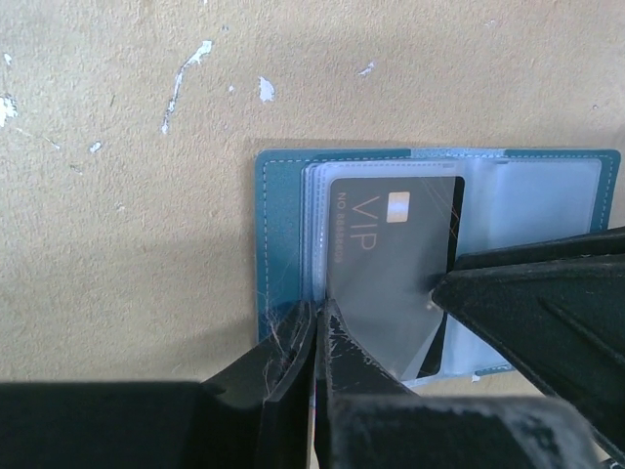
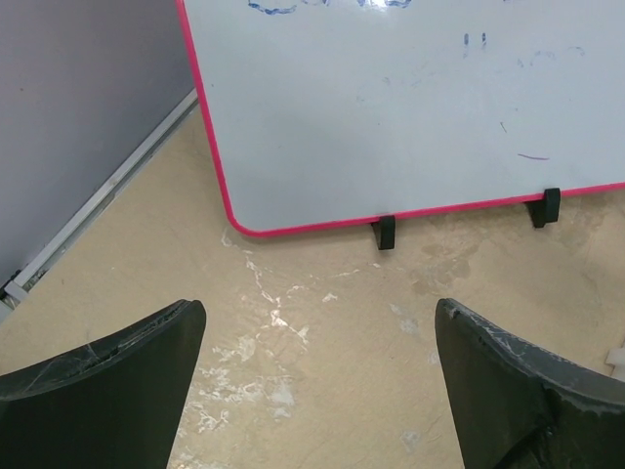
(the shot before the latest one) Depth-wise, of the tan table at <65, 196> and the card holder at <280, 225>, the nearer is the tan table.
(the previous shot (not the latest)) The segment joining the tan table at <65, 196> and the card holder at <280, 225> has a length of 0.06 meters.
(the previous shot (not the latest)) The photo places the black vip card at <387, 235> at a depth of 0.16 meters.
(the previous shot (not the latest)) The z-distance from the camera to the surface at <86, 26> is 0.12 meters.
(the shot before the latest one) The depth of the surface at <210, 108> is 0.13 meters.
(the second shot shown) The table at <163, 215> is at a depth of 0.40 meters.
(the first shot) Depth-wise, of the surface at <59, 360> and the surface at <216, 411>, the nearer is the surface at <216, 411>.
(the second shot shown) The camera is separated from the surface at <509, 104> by 0.32 meters.
